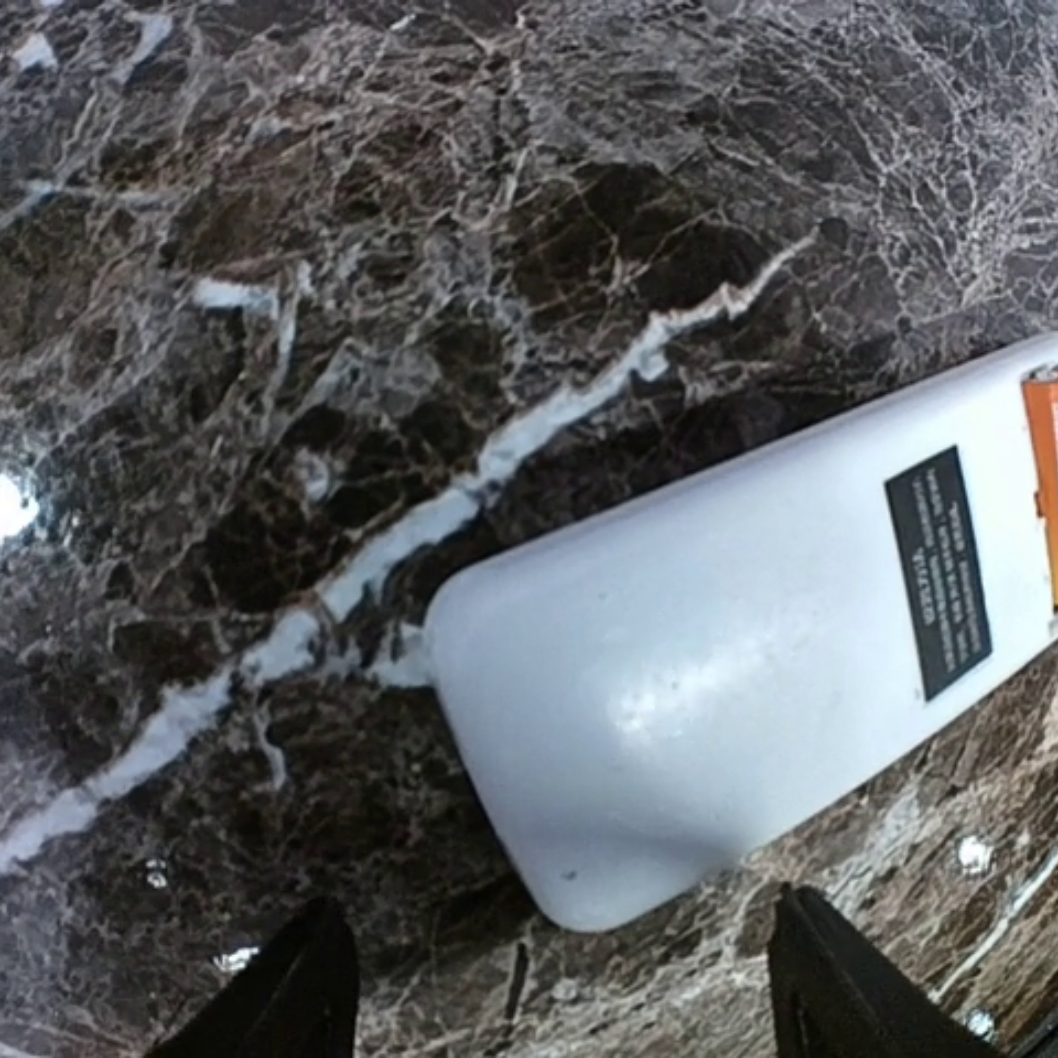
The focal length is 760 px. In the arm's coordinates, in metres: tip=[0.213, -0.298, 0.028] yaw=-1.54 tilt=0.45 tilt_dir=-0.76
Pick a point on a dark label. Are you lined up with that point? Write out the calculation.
Dark label: pixel (931, 516)
Going straight down, the gripper lands at: (566, 932)
Gap right in the image ~ 0.057 m
Gap up in the image ~ 0.054 m
Image right, in the arm's axes = (cos(yaw), sin(yaw)) = (cos(-1.54), sin(-1.54)) = (0.031, -1.000)
Image up, in the arm's axes = (-sin(yaw), cos(yaw)) = (1.000, 0.031)
Move = gap right * image right + gap up * image up = 0.057 * (0.031, -1.000) + 0.054 * (1.000, 0.031) = (0.056, -0.055) m
Target = tip + move = (0.213, -0.298) + (0.056, -0.055) = (0.269, -0.353) m
Distance to move = sqrt(0.056**2 + (-0.055)**2) = 0.078 m
Lined up (within 0.02 m)? 0.078 >= 0.02, so no
